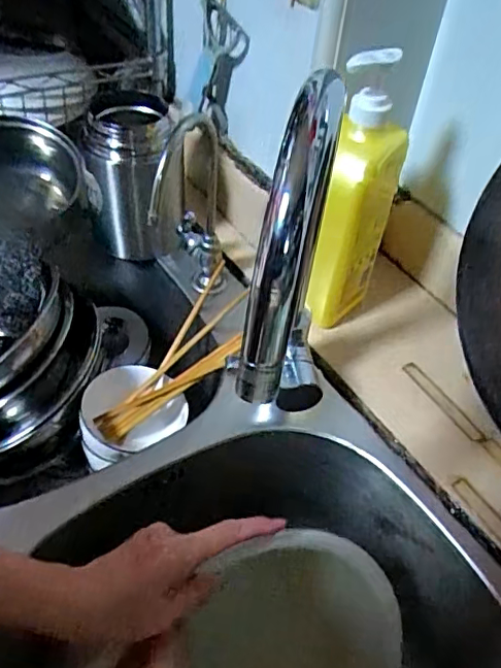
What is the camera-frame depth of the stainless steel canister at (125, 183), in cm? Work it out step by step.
Opposite edges: (123, 105), (144, 261)
Physical span across the view ~ 18.1 cm
Span in pixels = sqrt((144 - 123)**2 + (261 - 105)**2) = 157 px
Focal length ~ 590 px
Depth = focal length * physical span / span in pixels = 590 * 18.1 / 157 = 68.0 cm
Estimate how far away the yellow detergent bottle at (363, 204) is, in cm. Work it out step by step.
Opposite edges: (383, 47), (337, 325)
Physical span across the view ~ 27.2 cm
Span in pixels = sqrt((383 - 337)**2 + (325 - 47)**2) = 282 px
Depth = focal length * physical span / span in pixels = 590 * 27.2 / 282 = 56.9 cm
